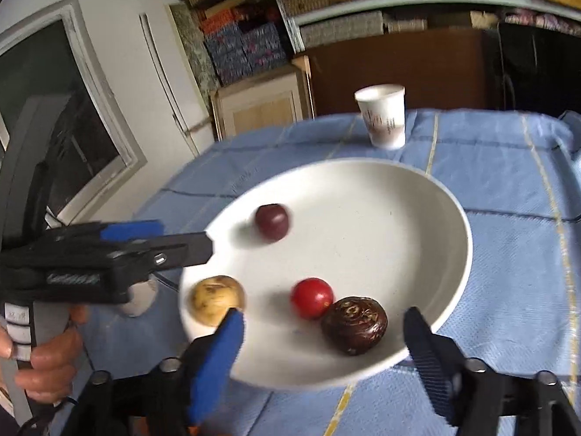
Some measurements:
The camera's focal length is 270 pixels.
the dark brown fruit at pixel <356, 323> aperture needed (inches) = 1.6
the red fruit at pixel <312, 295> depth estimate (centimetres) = 18.4
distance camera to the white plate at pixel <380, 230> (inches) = 9.9
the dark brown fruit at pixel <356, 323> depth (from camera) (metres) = 0.161
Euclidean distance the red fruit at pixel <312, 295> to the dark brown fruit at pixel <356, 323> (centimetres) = 3.8
